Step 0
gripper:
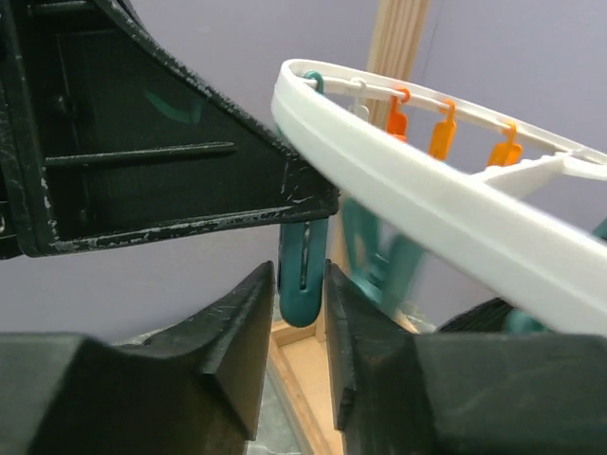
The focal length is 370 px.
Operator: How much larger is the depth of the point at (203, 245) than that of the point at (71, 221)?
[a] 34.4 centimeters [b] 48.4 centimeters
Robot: [b]
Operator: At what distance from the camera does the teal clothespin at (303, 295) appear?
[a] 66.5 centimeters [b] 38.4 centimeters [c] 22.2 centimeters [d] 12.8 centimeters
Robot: [d]
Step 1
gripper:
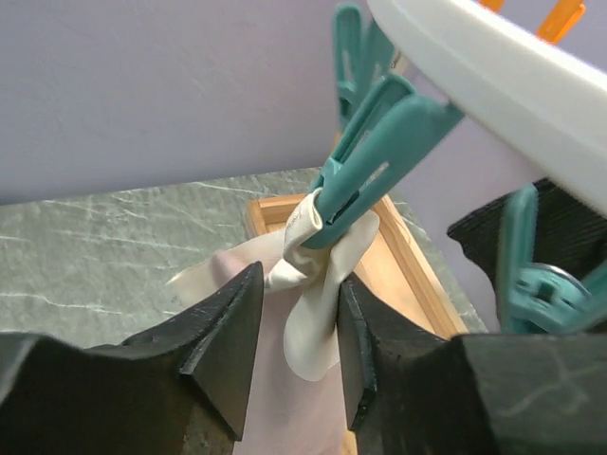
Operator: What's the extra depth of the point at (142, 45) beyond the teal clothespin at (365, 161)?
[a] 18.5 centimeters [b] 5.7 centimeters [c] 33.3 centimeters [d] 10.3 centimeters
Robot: [c]
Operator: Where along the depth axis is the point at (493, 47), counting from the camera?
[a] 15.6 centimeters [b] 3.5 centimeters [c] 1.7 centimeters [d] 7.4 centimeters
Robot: [d]
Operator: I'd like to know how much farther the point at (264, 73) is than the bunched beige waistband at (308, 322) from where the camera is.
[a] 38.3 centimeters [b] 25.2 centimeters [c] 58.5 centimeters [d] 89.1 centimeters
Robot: [a]
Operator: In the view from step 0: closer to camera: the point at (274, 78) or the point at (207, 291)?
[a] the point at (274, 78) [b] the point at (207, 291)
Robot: [a]
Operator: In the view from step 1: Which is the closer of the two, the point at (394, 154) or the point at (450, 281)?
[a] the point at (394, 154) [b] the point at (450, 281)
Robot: [a]
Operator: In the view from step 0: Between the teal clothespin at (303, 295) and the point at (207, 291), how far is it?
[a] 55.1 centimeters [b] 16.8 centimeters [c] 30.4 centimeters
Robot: [a]
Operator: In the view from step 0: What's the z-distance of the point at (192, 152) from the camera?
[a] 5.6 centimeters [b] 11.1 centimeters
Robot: [b]
